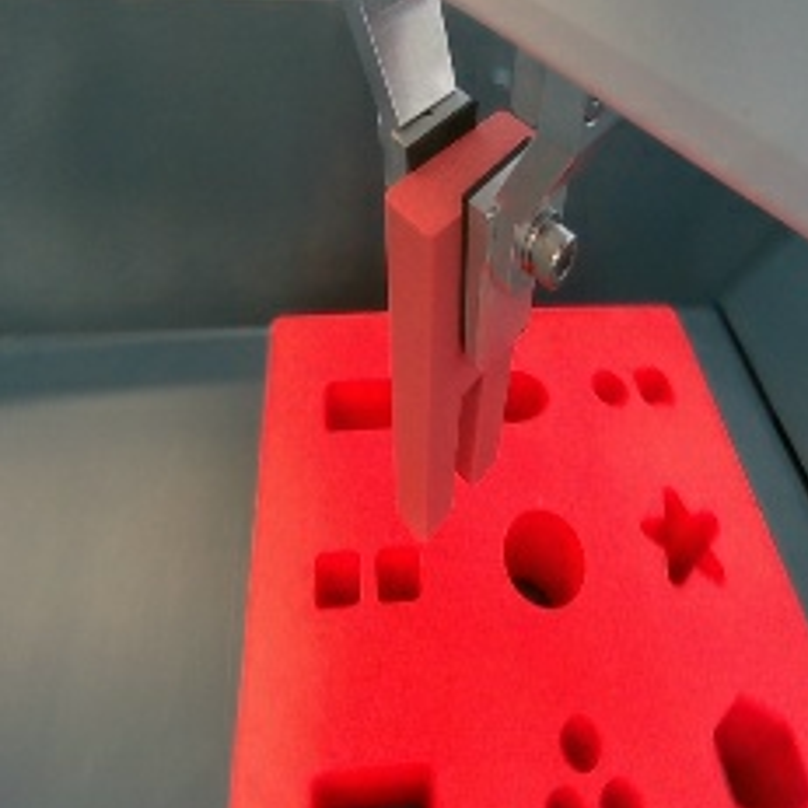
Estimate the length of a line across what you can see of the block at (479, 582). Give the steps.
True size ≈ 22.8 cm
Edges: (250, 582), (788, 582)
Apparent size = 788 − 250 = 538 px
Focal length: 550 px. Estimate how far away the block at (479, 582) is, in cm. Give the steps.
Distance = focal length × true size ÷ apparent size = 550 × 22.8 ÷ 538 = 23.3 cm
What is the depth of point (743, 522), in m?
0.249
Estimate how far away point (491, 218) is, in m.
0.113
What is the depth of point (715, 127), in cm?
6.9
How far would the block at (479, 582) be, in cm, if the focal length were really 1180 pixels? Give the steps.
Distance = focal length × true size ÷ apparent size = 1180 × 22.8 ÷ 538 = 50.0 cm
